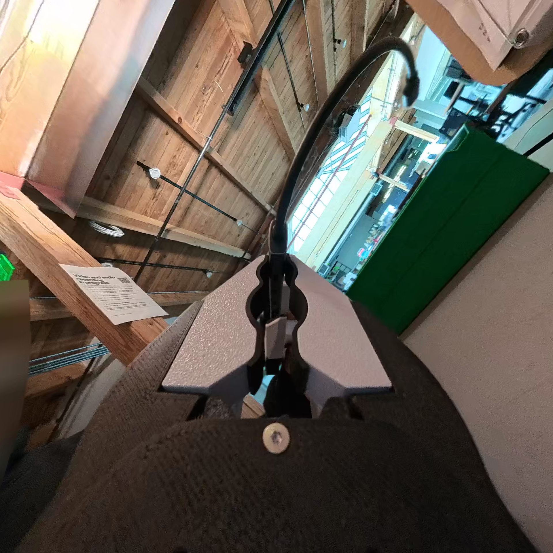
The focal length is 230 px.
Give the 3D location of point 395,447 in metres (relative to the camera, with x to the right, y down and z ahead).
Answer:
(0.025, 0.036, 0.048)

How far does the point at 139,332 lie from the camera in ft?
3.13

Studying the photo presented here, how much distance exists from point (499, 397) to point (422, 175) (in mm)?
4695

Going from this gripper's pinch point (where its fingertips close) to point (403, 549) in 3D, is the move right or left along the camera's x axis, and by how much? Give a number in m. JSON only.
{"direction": "right", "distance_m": 0.020}

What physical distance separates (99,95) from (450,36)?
1833 millimetres

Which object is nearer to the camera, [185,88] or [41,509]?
[41,509]

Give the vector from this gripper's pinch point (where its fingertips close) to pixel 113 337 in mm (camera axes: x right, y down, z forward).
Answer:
(-692, 272, 835)

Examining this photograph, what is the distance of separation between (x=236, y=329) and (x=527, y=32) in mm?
313

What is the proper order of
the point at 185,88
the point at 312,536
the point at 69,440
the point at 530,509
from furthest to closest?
the point at 185,88, the point at 69,440, the point at 530,509, the point at 312,536

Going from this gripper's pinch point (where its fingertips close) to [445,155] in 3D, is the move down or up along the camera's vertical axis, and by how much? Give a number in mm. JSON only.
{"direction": "up", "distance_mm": 128}

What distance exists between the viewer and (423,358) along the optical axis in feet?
0.82

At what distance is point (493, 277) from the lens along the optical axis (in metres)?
0.22

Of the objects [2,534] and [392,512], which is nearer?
[392,512]

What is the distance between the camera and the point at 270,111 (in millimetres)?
3814

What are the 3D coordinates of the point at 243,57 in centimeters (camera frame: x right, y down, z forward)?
(-38.3, -252.4, 267.0)

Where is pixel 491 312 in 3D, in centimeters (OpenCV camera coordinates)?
(18.0, 3.0, 19.4)

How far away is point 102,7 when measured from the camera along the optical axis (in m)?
1.38

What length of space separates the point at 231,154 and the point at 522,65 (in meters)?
4.05

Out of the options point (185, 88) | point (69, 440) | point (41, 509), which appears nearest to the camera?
point (41, 509)

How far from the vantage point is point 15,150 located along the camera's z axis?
4.617 ft

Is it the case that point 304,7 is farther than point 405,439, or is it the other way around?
point 304,7

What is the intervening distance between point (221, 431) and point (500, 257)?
30.6 cm

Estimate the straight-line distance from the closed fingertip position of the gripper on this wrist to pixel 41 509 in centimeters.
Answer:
34.3

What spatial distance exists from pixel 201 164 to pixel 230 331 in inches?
149.10

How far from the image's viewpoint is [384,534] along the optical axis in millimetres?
38

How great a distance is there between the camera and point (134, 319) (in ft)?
3.29

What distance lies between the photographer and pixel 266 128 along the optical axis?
159.49 inches
